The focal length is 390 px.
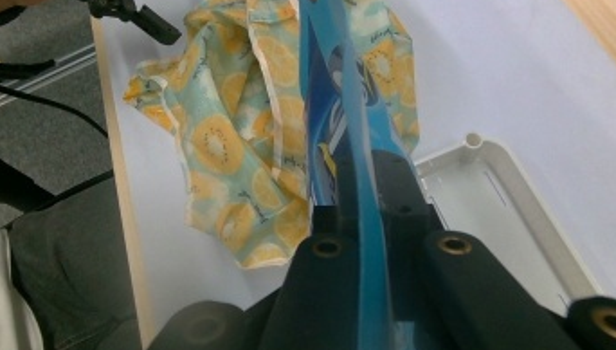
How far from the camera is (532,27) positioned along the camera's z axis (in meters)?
0.39

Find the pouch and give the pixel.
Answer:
(337, 125)

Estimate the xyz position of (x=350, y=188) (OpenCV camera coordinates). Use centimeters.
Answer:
(1.0, 0.3, 9.3)

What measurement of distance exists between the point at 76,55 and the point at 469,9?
1440 mm

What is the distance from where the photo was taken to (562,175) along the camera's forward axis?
1.104ft

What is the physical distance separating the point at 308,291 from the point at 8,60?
73.01 inches

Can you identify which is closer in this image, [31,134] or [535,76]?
[535,76]

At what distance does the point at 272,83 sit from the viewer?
1.013 ft

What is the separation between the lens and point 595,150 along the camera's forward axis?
0.34m

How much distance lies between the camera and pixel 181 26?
1.589 ft

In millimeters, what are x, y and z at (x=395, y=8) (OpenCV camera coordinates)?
(99, -189, 430)

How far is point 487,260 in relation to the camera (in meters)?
0.07

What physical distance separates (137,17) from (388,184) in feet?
1.12

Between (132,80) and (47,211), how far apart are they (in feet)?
0.81

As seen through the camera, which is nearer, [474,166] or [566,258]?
[566,258]

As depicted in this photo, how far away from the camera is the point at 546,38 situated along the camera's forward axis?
380 millimetres

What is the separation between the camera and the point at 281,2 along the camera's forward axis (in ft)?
1.10

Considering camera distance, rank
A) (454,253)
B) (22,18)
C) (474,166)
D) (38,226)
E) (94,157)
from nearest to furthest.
(454,253), (474,166), (38,226), (94,157), (22,18)
